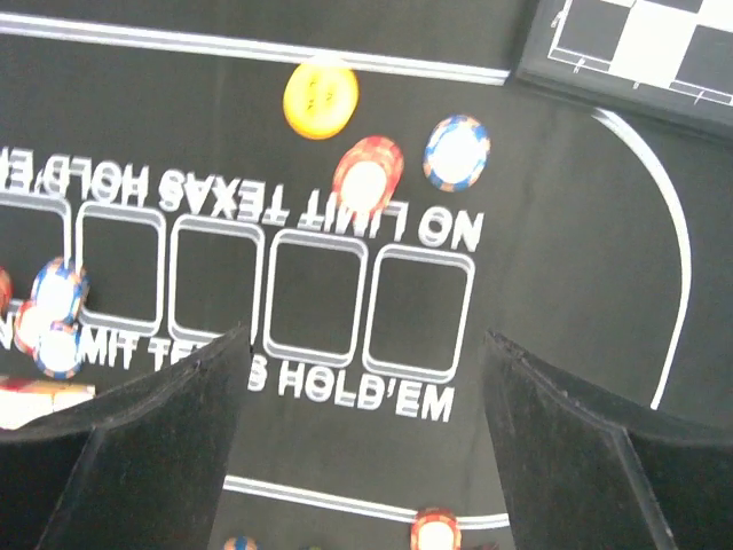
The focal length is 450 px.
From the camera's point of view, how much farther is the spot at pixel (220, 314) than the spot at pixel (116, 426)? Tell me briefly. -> 28.2 centimetres farther.
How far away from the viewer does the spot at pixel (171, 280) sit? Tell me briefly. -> Close to 35.2 centimetres.
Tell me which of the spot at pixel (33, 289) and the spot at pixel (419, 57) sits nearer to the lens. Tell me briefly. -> The spot at pixel (419, 57) is nearer.
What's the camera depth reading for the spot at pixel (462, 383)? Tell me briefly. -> It's roughly 34.5 centimetres from the lens.
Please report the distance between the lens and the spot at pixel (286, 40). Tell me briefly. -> Looks like 30.9 centimetres.
